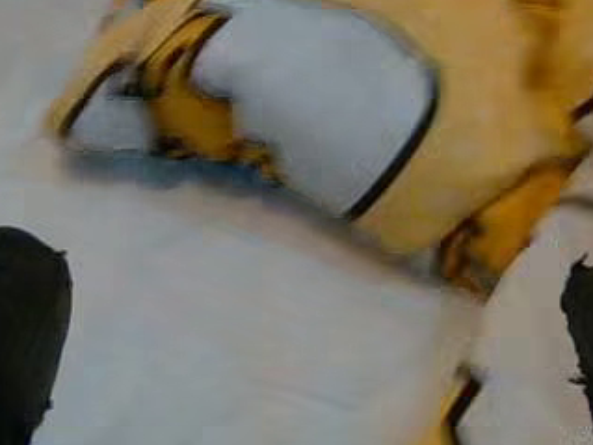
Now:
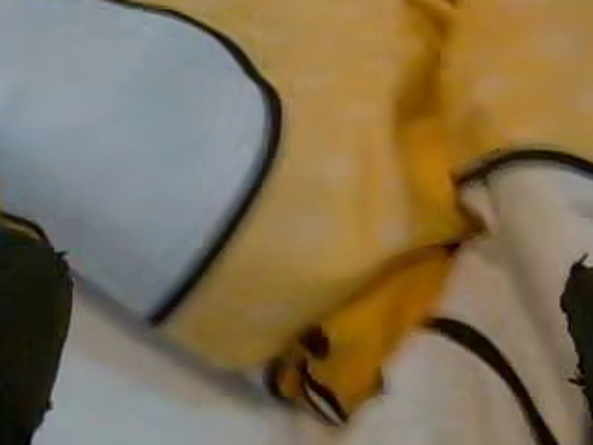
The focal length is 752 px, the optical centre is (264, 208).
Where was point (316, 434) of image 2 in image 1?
[475, 295]
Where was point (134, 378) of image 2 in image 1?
[335, 261]
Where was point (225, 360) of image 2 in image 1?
[401, 245]
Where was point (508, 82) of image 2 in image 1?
out of view
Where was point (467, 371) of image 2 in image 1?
out of view
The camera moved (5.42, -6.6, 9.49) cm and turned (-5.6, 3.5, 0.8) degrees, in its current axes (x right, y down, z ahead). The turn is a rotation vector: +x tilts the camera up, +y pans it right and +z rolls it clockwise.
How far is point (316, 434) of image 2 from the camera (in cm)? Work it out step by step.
Same point in image 1: (475, 295)
Lens distortion: small
Corrected for the turn = (475, 295) rotated by (5.6, -3.5, -0.8) degrees = (426, 218)
Disparity in y = 218 − 434 = -216 px
Pixels from centre = 218 − 208 = 10 px
Depth = (focal length × move down − pixels from centre × move ahead) ÷ disparity = (752 × (-6.6) − 10 × 9.49) ÷ (-216) = (-4963.2 − 94.9) ÷ (-216) = -5058.1 ÷ (-216) = 23.4 cm
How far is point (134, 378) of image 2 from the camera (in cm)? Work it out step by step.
Same point in image 1: (335, 261)
Lens distortion: small
Corrected for the turn = (335, 261) rotated by (5.6, -3.5, -0.8) degrees = (289, 187)
Disparity in y = 187 − 378 = -191 px
Pixels from centre = 187 − 208 = -21 px
Depth = (focal length × move down − pixels from centre × move ahead) ÷ disparity = (752 × (-6.6) − (-21) × 9.49) ÷ (-191) = (-4963.2 − (-199.29)) ÷ (-191) = -4763.91 ÷ (-191) = 24.9 cm
